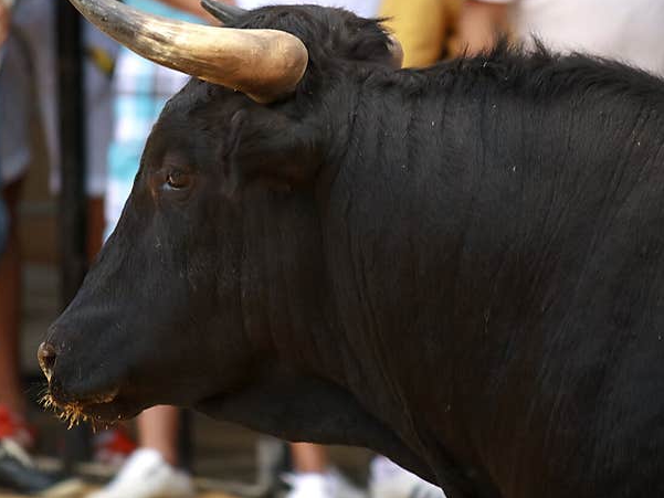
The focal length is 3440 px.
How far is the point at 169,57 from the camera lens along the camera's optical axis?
6361mm

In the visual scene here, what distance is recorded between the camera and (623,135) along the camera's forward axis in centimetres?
628

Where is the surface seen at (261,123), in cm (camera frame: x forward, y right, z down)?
(650, -13, -24)

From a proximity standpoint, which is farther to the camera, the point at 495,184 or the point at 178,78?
the point at 178,78

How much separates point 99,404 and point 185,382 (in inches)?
10.1

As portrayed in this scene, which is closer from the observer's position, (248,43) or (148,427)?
(248,43)

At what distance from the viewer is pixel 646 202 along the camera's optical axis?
612 cm

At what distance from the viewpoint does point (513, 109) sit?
6.49 m

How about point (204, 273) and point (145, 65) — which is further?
point (145, 65)

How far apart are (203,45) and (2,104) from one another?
765 centimetres

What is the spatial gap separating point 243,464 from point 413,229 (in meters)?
7.50

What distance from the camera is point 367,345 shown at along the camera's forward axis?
677 centimetres

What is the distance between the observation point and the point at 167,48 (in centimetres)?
634

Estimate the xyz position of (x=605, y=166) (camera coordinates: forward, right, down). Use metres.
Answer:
(6.27, 0.50, -0.15)

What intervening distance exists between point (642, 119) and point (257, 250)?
0.87 meters

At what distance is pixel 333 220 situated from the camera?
21.8 feet

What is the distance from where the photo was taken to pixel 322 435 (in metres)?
7.13

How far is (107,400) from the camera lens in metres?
7.18

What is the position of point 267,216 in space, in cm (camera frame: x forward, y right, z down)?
(667, -12, -6)

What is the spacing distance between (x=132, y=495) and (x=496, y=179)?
19.9ft

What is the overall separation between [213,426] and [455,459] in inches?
341
